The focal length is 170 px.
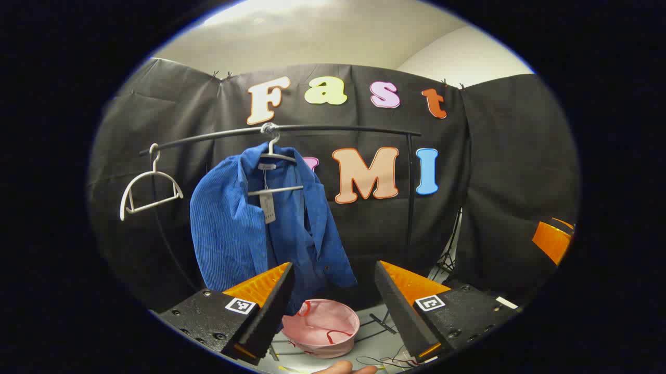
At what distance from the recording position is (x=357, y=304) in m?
0.795

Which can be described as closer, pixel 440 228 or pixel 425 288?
pixel 425 288

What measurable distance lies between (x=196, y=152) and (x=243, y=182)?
26.67 inches

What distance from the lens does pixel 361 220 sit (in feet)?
2.533

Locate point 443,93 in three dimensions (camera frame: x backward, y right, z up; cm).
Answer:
(-71.0, 71.1, 69.9)

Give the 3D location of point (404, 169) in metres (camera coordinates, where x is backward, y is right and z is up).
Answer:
(-0.752, 0.352, 0.110)

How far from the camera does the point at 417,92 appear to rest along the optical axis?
0.723 metres

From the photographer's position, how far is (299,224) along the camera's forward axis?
0.429m

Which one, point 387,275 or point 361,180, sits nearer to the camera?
point 387,275

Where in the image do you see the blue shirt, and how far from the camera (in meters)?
(260,223), 0.233 meters

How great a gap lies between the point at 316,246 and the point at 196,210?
1.123 ft

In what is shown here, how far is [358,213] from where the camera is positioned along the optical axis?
0.771 metres

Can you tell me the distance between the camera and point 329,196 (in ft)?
2.497

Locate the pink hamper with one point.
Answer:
(325, 327)

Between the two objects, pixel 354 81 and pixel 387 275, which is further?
pixel 354 81

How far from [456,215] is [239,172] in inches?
43.96

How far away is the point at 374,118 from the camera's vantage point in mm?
740

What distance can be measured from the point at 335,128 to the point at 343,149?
0.335 meters

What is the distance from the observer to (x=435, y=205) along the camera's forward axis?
2.579ft
